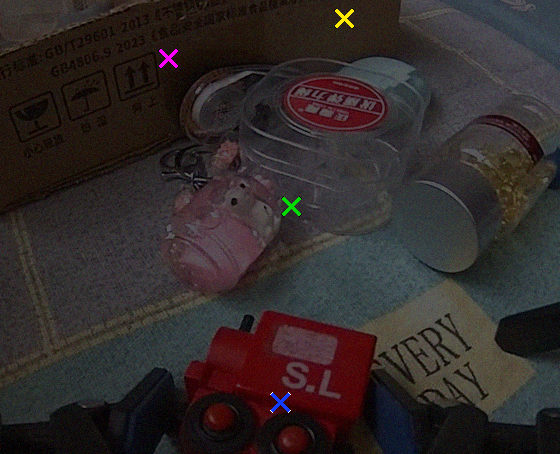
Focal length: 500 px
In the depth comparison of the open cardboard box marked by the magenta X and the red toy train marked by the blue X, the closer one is the red toy train.
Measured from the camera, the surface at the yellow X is 255 millimetres away.
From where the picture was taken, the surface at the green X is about 204 millimetres away.
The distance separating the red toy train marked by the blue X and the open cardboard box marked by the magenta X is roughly 158 millimetres.
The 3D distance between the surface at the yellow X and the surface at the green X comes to 120 millimetres.
